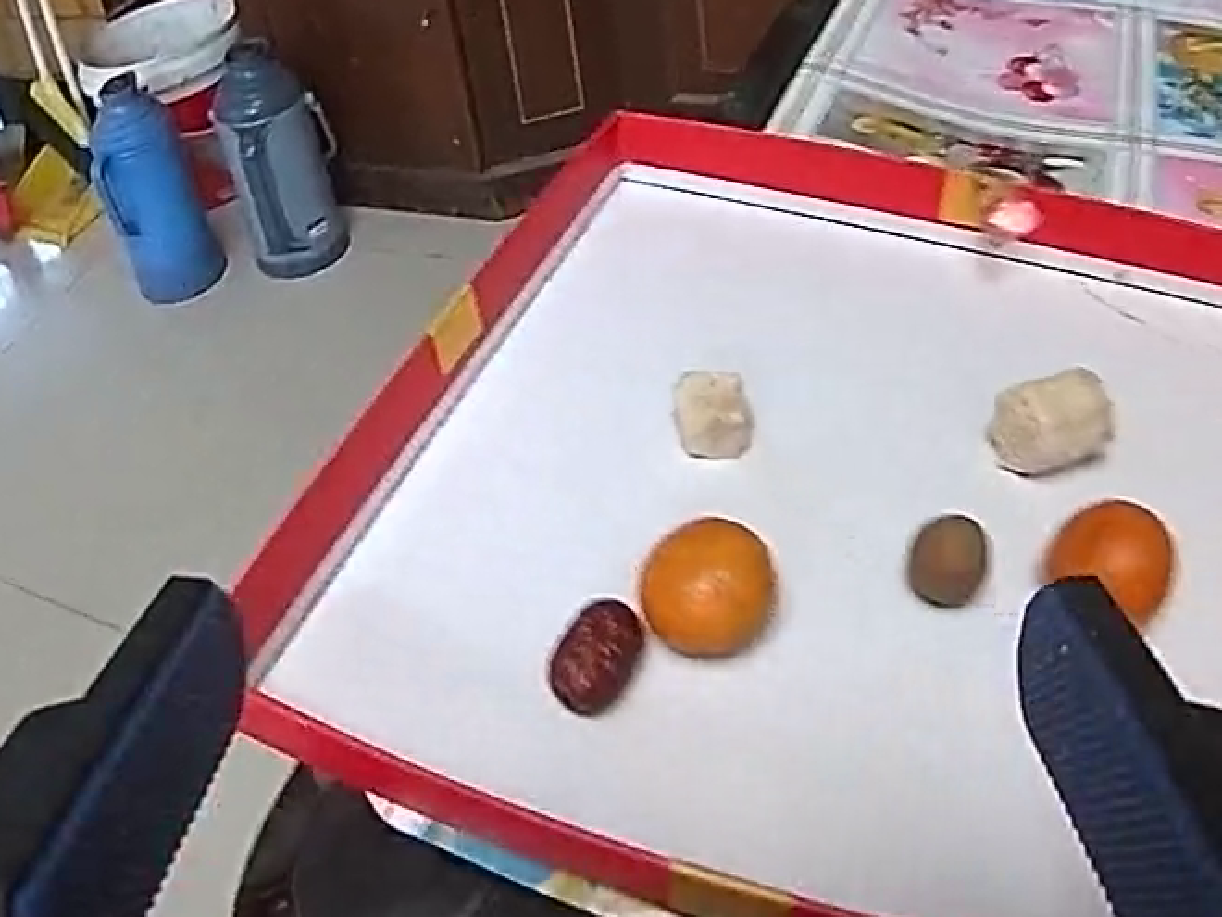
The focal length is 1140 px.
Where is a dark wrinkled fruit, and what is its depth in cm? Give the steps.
Pixel: (593, 664)
Edges: (570, 708), (622, 603)
Size in the image = sqrt((622 - 570)^2 + (708 - 603)^2) = 117 px
Actual size ≈ 2.7 cm
Distance from the camera = focal length * actual size / size in the image = 1140 * 2.7 / 117 = 26.3 cm
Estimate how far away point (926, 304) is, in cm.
36.9
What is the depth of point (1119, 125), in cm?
47.0
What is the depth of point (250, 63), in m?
1.609
